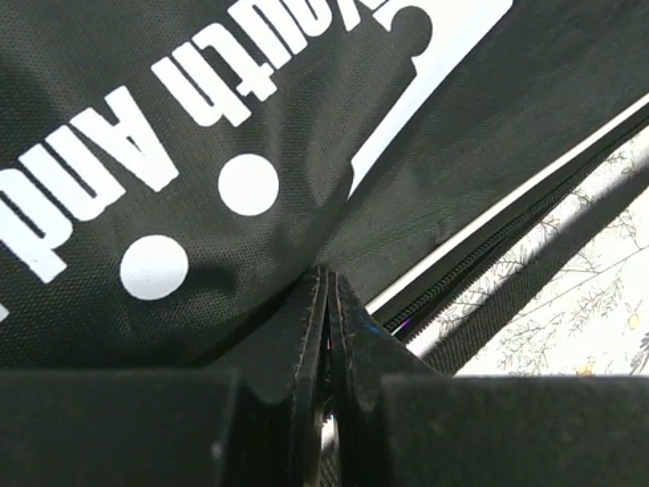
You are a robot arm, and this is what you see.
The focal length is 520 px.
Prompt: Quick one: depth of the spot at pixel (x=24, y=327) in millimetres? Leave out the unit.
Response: 114

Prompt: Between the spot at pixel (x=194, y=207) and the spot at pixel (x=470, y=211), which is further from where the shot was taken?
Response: spot at pixel (x=470, y=211)

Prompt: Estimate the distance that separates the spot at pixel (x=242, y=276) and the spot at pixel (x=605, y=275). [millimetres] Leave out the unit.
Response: 192

